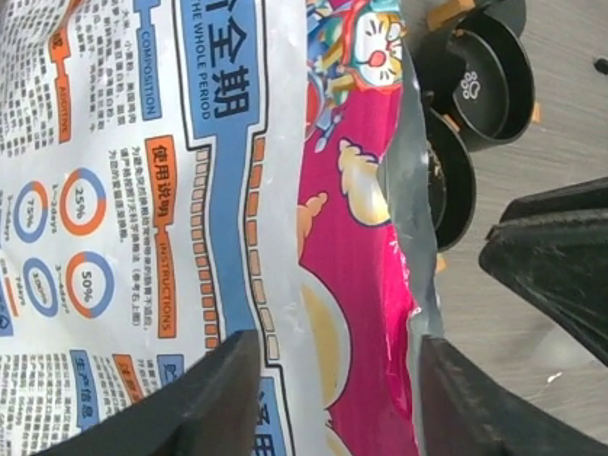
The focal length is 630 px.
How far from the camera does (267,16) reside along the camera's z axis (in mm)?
188

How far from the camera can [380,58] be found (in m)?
0.167

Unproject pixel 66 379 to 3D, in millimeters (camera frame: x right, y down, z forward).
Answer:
(-95, 61, 256)

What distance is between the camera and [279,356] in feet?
0.594

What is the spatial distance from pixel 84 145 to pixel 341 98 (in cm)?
10.5

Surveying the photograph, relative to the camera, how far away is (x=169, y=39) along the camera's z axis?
209 millimetres

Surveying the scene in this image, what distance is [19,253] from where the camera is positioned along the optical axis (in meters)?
0.255

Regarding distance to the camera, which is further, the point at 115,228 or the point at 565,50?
the point at 565,50

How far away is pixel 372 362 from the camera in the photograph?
0.162 meters

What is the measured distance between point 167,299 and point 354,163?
0.084 meters

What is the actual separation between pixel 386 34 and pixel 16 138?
0.166 meters

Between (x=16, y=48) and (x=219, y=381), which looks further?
(x=16, y=48)

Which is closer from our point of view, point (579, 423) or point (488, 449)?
point (488, 449)

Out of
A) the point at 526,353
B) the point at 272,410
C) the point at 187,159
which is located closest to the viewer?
the point at 272,410

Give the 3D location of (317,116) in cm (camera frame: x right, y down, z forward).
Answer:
(0.4, -3.1, 17.7)

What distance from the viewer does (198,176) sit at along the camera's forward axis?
0.664 ft

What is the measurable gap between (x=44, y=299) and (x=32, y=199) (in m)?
0.039

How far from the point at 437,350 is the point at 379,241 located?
0.043 metres

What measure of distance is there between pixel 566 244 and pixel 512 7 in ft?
1.946

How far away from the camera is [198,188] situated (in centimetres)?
20.2

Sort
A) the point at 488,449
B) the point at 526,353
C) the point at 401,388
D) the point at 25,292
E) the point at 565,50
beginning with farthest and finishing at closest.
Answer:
1. the point at 565,50
2. the point at 526,353
3. the point at 25,292
4. the point at 401,388
5. the point at 488,449

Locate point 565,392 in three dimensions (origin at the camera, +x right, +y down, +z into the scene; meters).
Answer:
(0.296, 0.186, 0.679)

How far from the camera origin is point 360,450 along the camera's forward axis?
165 millimetres
